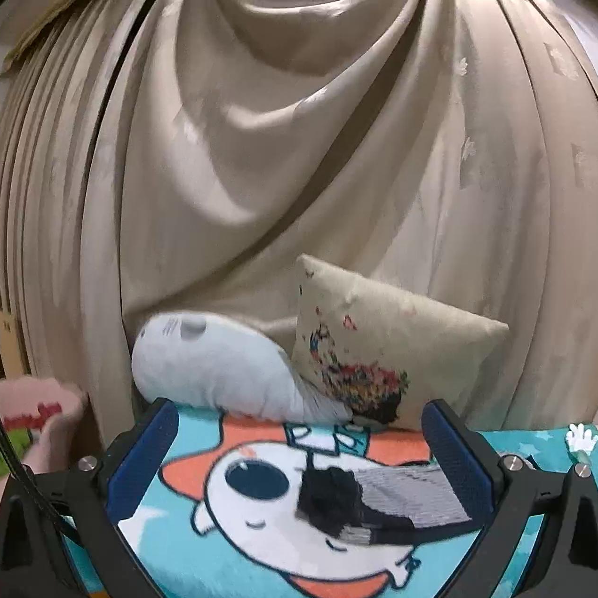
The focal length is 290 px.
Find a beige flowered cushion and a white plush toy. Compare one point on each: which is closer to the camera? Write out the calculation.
Beige flowered cushion: at (385, 350), depth: about 43.8 cm
White plush toy: at (191, 359), depth: about 50.1 cm
Comparison: 43.8 < 50.1
Closer to the camera: beige flowered cushion
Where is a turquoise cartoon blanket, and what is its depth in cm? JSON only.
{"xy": [214, 546], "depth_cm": 26.6}
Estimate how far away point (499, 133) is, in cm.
36.0
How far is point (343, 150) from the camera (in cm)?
48.1
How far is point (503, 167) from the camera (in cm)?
37.9
